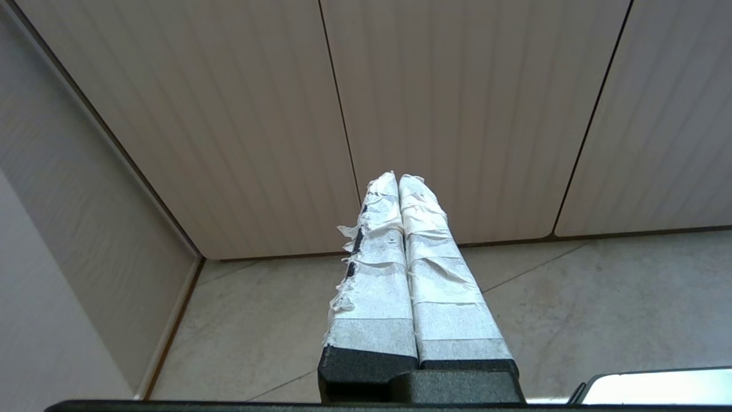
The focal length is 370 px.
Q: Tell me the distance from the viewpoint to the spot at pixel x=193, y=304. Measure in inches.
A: 34.2 in.
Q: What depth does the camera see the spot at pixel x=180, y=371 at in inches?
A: 30.2 in.
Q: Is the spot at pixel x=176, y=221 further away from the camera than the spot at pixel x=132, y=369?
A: Yes.
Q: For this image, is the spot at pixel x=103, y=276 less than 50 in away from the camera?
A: Yes.
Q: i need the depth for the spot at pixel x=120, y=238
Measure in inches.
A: 27.7 in.
